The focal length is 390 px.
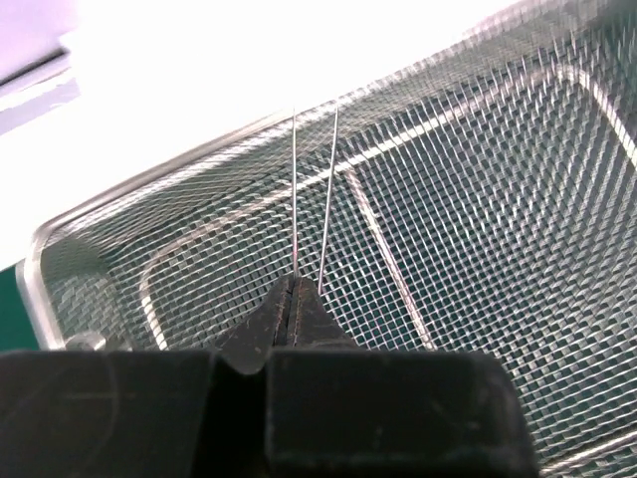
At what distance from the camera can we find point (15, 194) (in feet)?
0.872

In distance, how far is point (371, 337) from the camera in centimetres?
23.2

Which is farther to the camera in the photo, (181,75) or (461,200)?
(181,75)

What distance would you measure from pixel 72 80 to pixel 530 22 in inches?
11.97

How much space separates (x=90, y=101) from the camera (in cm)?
26.3

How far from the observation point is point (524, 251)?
22.6 cm

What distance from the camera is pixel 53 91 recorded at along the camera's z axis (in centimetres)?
27.7

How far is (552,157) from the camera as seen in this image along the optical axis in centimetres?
22.7

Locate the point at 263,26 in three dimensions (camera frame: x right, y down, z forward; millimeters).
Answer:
(-31, -140, 252)

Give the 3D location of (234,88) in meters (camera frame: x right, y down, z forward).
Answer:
(-0.049, -0.098, 0.247)

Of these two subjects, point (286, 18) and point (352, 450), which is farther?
point (286, 18)

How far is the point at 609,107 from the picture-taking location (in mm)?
224

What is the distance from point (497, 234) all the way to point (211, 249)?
17.2 cm

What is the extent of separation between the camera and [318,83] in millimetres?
236

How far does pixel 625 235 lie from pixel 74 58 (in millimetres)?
368

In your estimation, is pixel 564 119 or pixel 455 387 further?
pixel 564 119

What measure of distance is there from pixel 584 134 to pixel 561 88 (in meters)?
0.031

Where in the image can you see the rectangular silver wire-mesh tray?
(478, 249)
